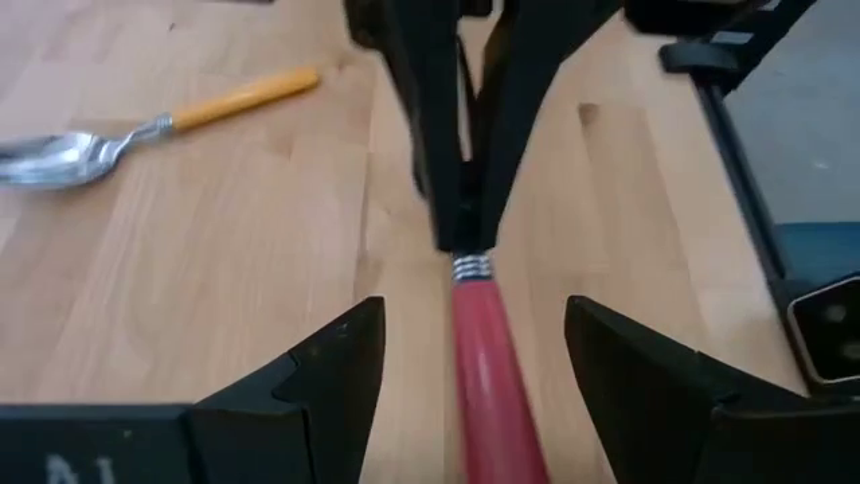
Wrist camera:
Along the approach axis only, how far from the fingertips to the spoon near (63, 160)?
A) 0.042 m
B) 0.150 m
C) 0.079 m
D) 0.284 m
B)
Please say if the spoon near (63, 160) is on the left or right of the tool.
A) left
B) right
A)
